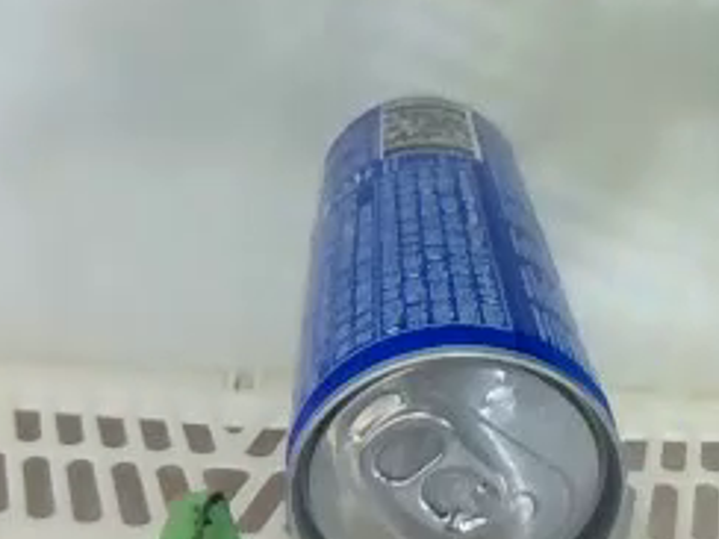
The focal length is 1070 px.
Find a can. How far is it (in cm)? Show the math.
Pixel: (455, 460)
Edges: (299, 359), (587, 359)
Size in the image = 587 - 299 = 288 px
Real size ~ 4.6 cm
Distance = focal length * real size / size in the image = 1070 * 4.6 / 288 = 17.1 cm
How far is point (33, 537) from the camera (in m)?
0.217
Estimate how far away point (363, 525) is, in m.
0.159
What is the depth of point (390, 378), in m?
0.152
